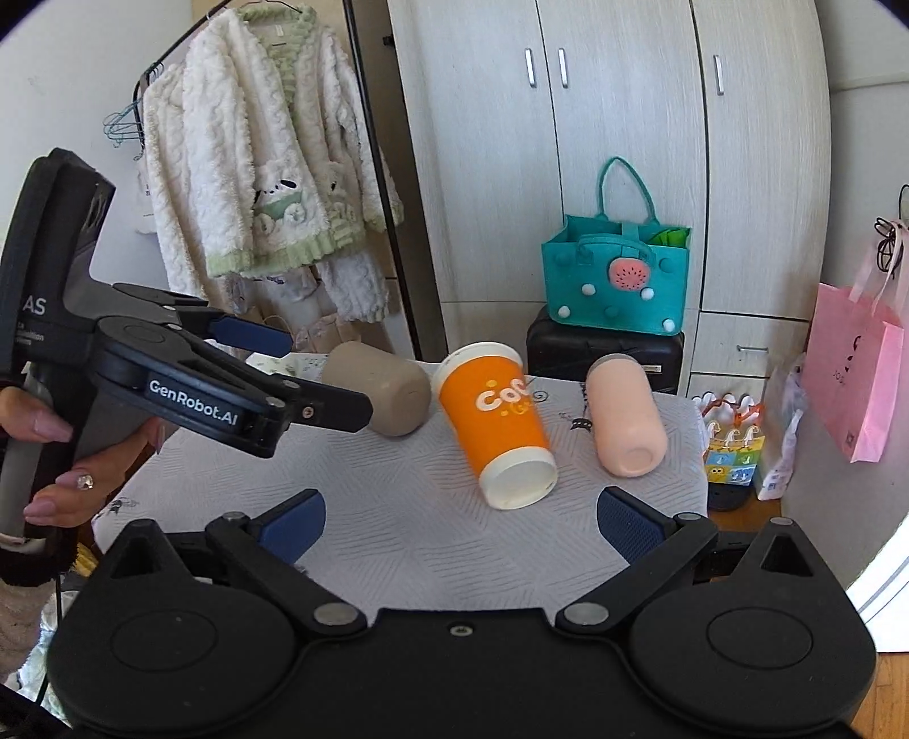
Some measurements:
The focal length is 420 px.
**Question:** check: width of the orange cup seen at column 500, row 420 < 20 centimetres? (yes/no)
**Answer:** yes

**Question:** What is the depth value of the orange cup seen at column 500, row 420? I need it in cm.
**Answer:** 32.4

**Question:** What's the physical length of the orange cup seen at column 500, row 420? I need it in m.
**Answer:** 0.153

